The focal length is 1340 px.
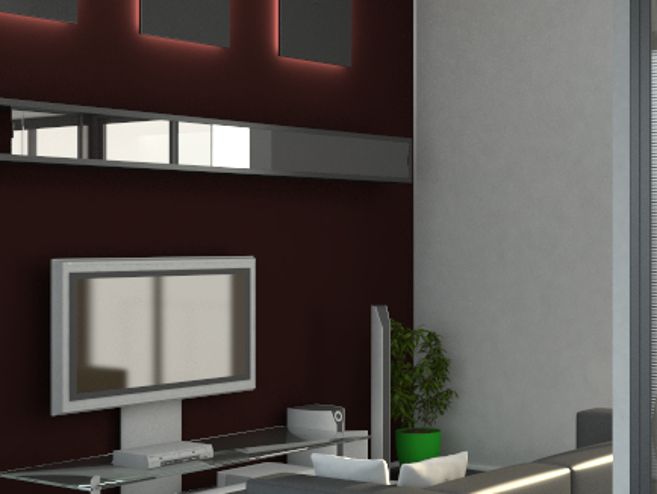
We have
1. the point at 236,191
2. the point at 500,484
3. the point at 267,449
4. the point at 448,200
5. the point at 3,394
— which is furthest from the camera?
the point at 448,200

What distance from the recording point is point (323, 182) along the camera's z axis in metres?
8.92

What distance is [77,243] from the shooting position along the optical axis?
7472 mm

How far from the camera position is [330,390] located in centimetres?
899

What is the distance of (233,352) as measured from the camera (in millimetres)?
8060

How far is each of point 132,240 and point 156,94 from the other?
85cm

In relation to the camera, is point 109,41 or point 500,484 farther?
point 109,41

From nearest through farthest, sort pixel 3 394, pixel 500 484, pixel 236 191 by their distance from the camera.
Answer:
pixel 500 484 → pixel 3 394 → pixel 236 191

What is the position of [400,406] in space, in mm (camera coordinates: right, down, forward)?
(484, 1071, 9026)

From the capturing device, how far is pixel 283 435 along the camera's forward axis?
8114 millimetres

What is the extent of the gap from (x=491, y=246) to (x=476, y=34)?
148 centimetres

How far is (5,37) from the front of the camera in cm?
713

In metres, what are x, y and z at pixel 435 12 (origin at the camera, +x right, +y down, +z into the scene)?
(0.76, -1.66, 9.50)

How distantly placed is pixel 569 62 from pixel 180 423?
11.2ft

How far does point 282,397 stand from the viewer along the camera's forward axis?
28.4 feet

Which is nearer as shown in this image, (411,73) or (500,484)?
(500,484)

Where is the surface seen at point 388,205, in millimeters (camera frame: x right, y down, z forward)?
(420, -292, 9424)

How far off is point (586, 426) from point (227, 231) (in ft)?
8.29

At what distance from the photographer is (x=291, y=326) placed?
28.5ft

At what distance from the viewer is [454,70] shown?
9.39 metres

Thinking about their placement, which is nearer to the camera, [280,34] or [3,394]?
[3,394]

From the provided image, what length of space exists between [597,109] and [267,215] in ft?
7.34

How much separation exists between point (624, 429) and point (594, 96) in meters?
5.52
